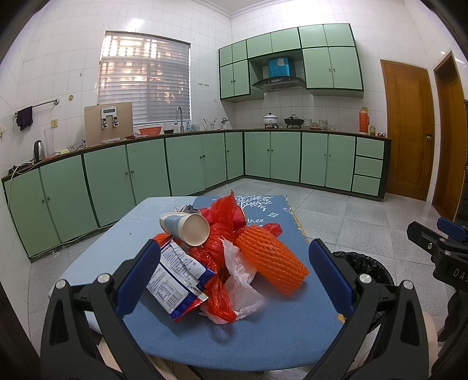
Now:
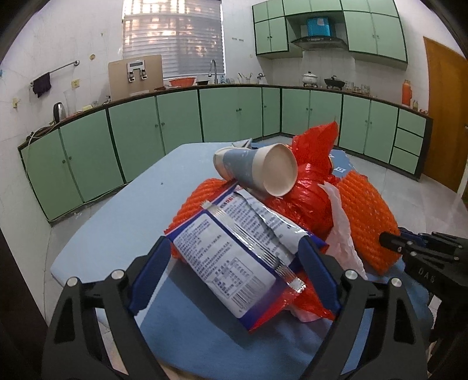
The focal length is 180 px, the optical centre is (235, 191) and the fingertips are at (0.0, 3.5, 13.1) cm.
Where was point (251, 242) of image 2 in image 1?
[175, 272]
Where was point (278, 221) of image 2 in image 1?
[189, 260]
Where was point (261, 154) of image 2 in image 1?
[182, 222]
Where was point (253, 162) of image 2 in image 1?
[178, 226]
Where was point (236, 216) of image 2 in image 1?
[168, 258]
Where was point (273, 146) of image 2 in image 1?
[190, 215]
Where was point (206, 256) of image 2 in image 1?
[153, 280]
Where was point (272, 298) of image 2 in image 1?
[187, 303]
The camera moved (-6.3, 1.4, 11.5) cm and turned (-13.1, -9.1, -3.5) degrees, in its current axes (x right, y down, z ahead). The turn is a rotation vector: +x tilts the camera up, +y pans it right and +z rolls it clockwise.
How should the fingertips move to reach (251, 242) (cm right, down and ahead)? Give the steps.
In image 1: (175, 272)
Lens distortion: too large to triangulate
Depth ~ 13.6 cm
Right of the camera = (x - centre x) * depth / focal length = (251 - 235) * 13.6 / 180 = 1.2 cm
Down from the camera = (y - centre y) * depth / focal length = (242 - 191) * 13.6 / 180 = 3.9 cm
Offset = (right, down, depth) - fingertips = (1.2, 3.9, 13.6) - (0.0, 3.5, 13.1) = (1.2, 0.4, 0.5) cm
Would closing now pinch that exact spot? yes
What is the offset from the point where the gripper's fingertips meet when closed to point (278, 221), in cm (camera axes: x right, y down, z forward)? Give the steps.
In image 1: (189, 260)
Lens distortion: too large to triangulate
Depth ~ 13.7 cm
Right of the camera = (x - centre x) * depth / focal length = (278 - 235) * 13.7 / 180 = 3.3 cm
Down from the camera = (y - centre y) * depth / focal length = (221 - 191) * 13.7 / 180 = 2.3 cm
Offset = (right, down, depth) - fingertips = (3.3, 2.3, 13.7) - (0.0, 3.5, 13.1) = (3.3, -1.2, 0.6) cm
Would closing now pinch that exact spot? maybe
